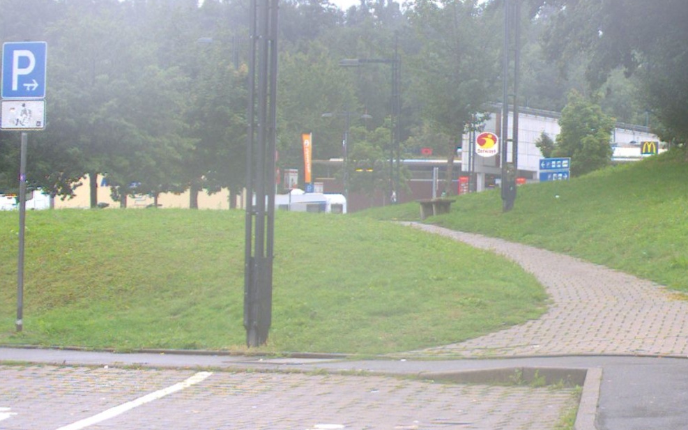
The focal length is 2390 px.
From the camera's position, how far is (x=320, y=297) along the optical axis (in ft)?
85.1

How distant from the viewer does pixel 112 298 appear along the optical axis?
27675 mm

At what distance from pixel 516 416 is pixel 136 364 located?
5.46 m

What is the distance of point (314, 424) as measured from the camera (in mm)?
16728

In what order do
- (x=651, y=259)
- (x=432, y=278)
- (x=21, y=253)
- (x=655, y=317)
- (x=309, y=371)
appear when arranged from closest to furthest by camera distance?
(x=309, y=371) → (x=655, y=317) → (x=432, y=278) → (x=21, y=253) → (x=651, y=259)

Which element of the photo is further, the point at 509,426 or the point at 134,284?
the point at 134,284

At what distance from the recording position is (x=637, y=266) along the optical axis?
32215 millimetres

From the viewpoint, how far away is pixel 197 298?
2700cm

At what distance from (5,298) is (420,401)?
11.5 metres

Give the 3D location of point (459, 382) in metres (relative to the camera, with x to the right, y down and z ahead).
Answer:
(0.94, 1.36, 19.48)

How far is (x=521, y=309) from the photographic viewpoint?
24.9 metres

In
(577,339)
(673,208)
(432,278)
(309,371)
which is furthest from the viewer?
(673,208)

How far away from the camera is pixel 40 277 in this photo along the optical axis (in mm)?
29321

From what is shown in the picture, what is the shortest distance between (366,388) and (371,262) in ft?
27.0

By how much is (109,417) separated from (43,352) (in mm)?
6244

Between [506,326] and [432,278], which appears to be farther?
[432,278]

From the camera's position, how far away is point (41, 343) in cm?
2477

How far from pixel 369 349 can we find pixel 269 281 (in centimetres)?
137

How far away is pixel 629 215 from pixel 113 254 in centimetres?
1241

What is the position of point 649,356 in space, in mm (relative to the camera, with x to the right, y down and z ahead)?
(2630, 1209, 20473)

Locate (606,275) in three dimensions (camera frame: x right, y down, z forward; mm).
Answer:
(3317, 763, 30132)

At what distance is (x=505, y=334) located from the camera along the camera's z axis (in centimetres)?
2348
